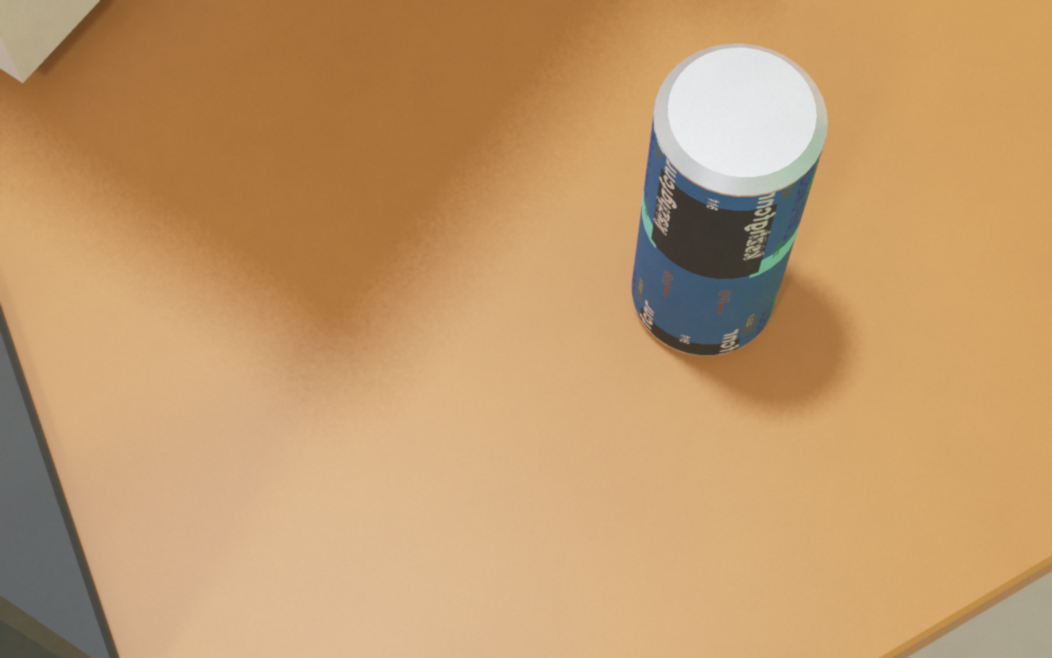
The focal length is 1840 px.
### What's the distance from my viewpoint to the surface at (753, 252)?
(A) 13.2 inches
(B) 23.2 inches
B

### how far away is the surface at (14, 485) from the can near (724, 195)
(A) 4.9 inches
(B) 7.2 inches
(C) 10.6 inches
C

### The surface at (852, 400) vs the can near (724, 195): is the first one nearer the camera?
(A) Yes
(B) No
B

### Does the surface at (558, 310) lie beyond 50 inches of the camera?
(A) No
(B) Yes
A

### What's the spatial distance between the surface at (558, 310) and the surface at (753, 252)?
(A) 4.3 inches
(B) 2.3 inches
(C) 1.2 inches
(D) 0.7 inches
A

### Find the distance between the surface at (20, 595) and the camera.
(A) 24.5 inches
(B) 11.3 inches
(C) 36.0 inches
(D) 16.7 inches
A

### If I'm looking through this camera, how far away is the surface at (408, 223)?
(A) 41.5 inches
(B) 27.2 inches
B

